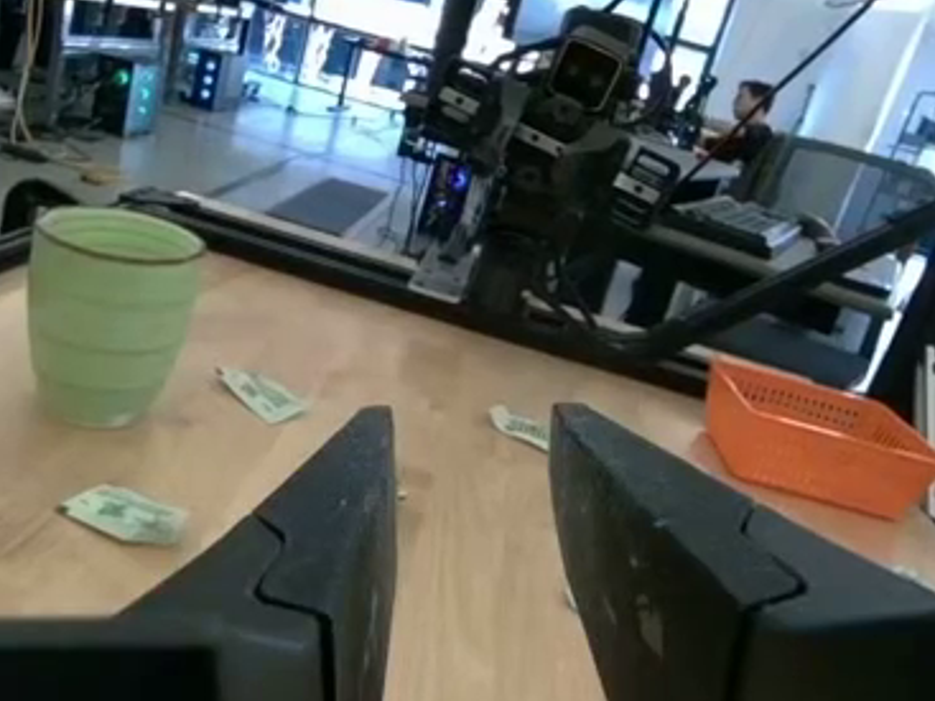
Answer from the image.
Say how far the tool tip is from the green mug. approximately 0.329 m
